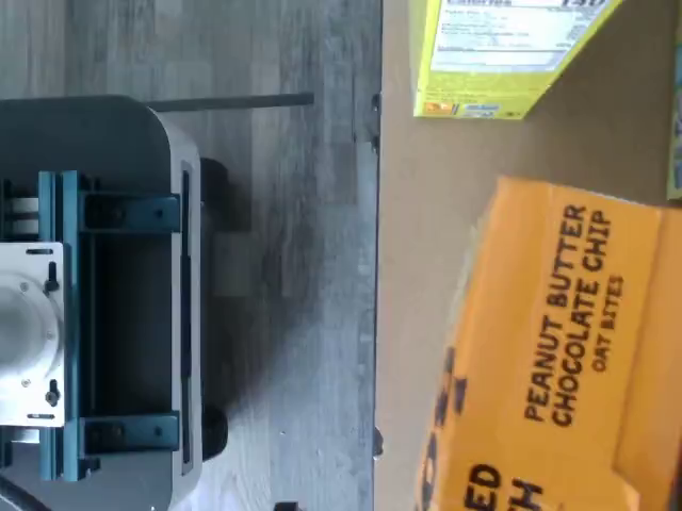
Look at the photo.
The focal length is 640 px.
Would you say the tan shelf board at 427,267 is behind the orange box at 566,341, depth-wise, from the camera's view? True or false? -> True
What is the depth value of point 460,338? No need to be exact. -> 15 cm
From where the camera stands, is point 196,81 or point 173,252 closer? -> Point 173,252
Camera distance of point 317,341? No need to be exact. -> 103 cm
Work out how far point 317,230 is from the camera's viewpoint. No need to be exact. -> 104 cm
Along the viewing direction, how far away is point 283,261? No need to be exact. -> 104 cm
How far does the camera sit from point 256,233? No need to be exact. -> 105 cm
